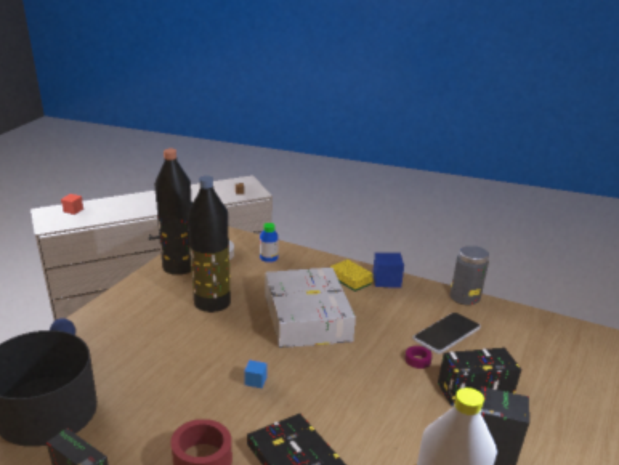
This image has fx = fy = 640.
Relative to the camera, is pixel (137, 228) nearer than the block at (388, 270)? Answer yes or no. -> no
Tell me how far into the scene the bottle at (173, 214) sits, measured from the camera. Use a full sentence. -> In camera coordinates, the bottle at (173, 214) has a depth of 151 centimeters.
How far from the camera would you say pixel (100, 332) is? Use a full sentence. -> From the lens, pixel (100, 332) is about 136 centimeters away.
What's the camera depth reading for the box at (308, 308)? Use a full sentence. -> Measured from the camera, the box at (308, 308) is 136 centimeters away.
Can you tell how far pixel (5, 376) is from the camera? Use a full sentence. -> From the viewpoint of this photo, pixel (5, 376) is 114 centimeters away.
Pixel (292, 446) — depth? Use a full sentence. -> Pixel (292, 446) lies at roughly 105 centimeters from the camera.
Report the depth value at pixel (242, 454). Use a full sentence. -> The distance from the camera to pixel (242, 454) is 106 centimeters.
